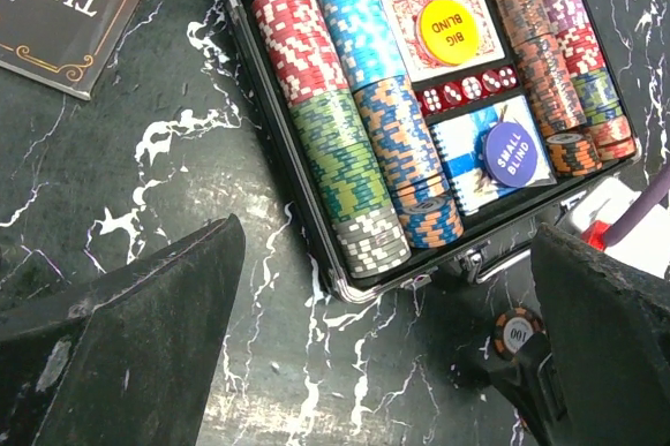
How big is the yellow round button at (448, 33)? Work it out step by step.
Real size ≈ 4.8 cm
Endpoints: (433, 2), (463, 62)
Size in the image = √((463 - 433)² + (62 - 2)²) = 67 px
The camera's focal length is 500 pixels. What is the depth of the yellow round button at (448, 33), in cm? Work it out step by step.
Distance = focal length × real size / size in the image = 500 × 4.8 / 67 = 35.8 cm
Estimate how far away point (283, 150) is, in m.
0.29
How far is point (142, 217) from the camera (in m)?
0.28
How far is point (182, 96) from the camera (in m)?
0.30
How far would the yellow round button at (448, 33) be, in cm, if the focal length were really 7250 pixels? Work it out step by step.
Distance = focal length × real size / size in the image = 7250 × 4.8 / 67 = 519.4 cm
